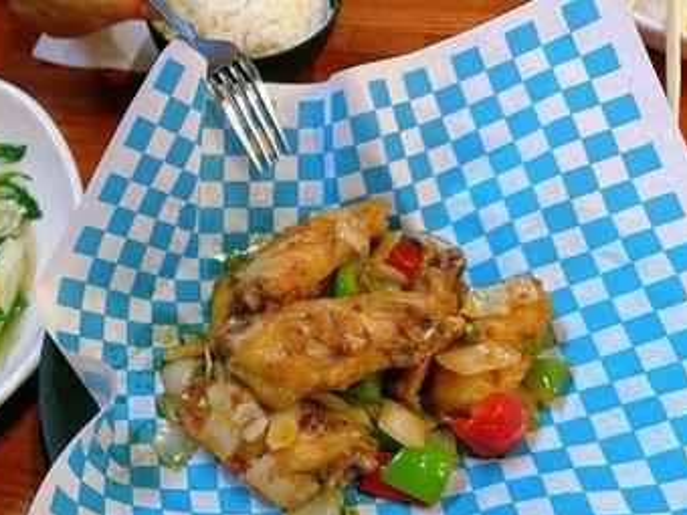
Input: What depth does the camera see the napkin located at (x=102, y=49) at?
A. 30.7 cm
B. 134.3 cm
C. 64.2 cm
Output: C. 64.2 cm
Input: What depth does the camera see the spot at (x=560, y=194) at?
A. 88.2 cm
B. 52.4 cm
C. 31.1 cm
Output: B. 52.4 cm
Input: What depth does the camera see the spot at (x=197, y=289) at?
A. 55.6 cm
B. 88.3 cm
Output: A. 55.6 cm
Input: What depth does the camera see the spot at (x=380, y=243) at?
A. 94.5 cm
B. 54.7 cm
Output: B. 54.7 cm
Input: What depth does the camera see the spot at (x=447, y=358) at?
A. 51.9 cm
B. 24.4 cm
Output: A. 51.9 cm
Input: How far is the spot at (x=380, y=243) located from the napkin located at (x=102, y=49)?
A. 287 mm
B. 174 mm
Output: B. 174 mm
